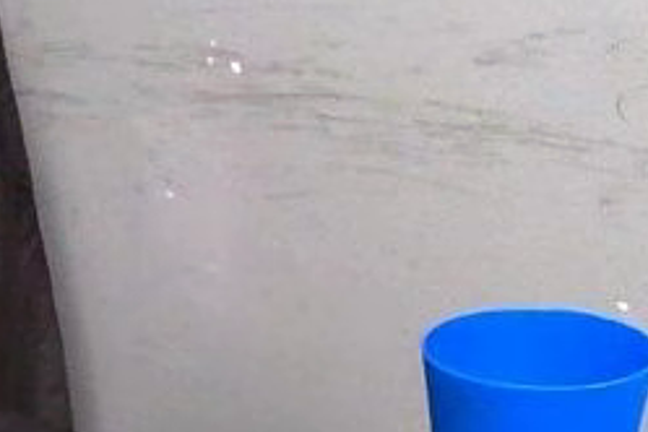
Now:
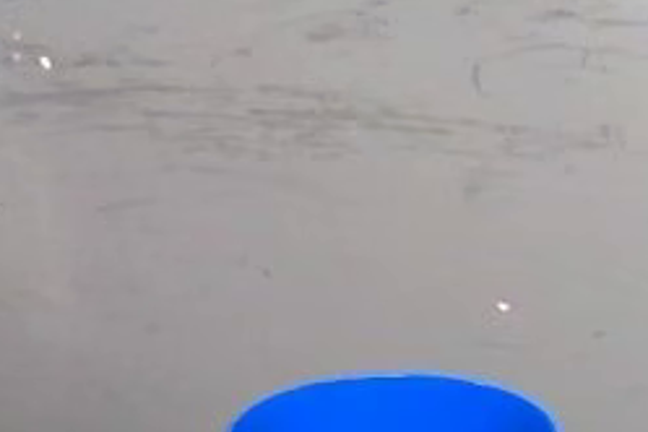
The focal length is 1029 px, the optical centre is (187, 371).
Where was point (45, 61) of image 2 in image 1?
[236, 66]
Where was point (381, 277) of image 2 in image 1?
[516, 273]
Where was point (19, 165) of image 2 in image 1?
[200, 154]
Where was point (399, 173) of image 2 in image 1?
[542, 183]
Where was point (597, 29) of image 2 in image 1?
out of view
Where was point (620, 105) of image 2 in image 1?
out of view
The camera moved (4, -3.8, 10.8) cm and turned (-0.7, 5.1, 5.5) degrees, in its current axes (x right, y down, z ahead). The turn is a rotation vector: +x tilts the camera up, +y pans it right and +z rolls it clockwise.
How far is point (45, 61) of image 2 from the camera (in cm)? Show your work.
In image 1: (236, 66)
Lens distortion: small
With the camera's turn undone = (236, 66) rotated by (0.7, -5.1, -5.5) degrees = (114, 53)
Parallax in x = 114 - 45 = 69 px
Pixels from centre = 114 - 187 = -73 px
Depth = (focal length * move right - pixels from centre * move ahead) / parallax = (1029 * 4 - (-73) * 10.8) / 69 = (4116 - (-788.4)) / 69 = 4904.4 / 69 = 71.1 cm
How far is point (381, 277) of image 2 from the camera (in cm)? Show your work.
In image 1: (516, 273)
Lens distortion: small
With the camera's turn undone = (516, 273) rotated by (0.7, -5.1, -5.5) degrees = (407, 237)
Parallax in y = 237 - 277 = -40 px
Pixels from centre = 237 - 371 = -134 px
Depth = (focal length * move down - pixels from centre * move ahead) / parallax = (1029 * (-3.8) - (-134) * 10.8) / (-40) = (-3910.2 - (-1447.2)) / (-40) = -2463 / (-40) = 61.6 cm
